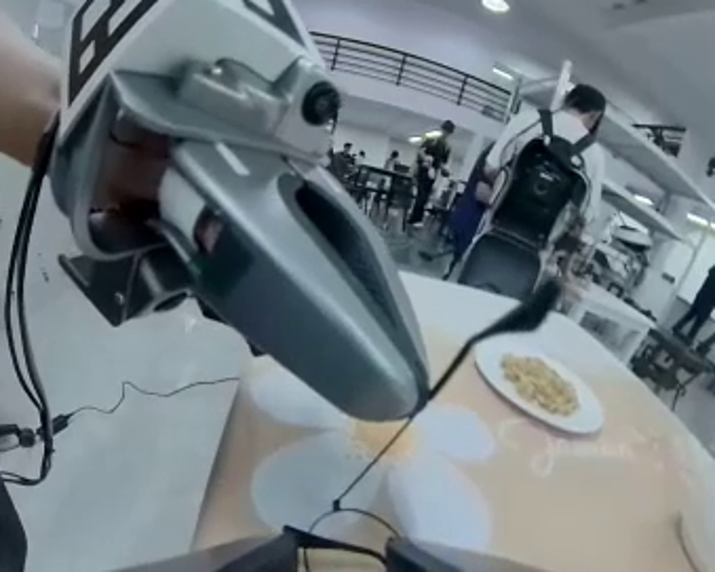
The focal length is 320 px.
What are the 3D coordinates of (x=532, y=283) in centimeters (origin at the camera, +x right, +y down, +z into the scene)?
(71.5, -3.7, 123.7)

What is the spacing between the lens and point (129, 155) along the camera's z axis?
117mm

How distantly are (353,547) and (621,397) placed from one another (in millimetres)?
428

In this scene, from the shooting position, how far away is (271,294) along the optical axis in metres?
0.103

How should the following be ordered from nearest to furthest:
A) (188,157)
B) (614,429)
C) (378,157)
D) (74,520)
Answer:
(188,157) < (614,429) < (74,520) < (378,157)

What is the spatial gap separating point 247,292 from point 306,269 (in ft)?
0.070

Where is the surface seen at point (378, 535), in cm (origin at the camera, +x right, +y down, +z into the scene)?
(1.1, 12.0, 12.3)

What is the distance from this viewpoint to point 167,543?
1.854 ft

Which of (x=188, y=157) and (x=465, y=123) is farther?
(x=465, y=123)

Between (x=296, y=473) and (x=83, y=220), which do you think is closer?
(x=83, y=220)

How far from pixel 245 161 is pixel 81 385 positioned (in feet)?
4.719

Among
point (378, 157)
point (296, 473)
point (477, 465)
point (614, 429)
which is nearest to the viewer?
point (296, 473)

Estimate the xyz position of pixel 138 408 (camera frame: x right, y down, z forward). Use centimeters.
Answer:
(-82.8, 41.1, 97.2)

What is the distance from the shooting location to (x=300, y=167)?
147 mm

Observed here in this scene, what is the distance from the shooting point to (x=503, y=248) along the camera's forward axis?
4.198 feet

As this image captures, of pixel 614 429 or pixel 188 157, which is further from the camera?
pixel 614 429

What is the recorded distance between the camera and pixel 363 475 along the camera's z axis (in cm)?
15.6

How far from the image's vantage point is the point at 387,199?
13.933 ft

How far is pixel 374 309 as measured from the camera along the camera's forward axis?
0.115 m

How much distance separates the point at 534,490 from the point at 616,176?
15.140 ft

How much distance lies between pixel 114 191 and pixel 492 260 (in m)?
1.352

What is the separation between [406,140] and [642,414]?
18.296 ft

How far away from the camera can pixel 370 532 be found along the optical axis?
123 mm
